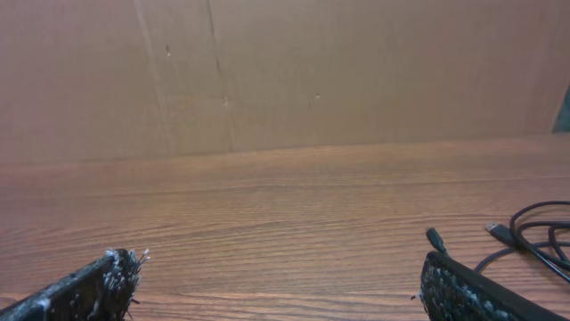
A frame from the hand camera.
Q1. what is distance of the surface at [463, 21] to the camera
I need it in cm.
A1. About 51.3 centimetres from the camera.

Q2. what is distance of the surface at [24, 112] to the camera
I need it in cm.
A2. About 66.1 centimetres from the camera.

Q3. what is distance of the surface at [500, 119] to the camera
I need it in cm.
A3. About 58.5 centimetres from the camera.

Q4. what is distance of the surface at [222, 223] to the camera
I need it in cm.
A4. About 42.3 centimetres from the camera.

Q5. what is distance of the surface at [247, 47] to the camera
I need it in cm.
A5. About 56.3 centimetres from the camera.

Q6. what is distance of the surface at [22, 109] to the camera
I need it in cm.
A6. About 65.8 centimetres from the camera.

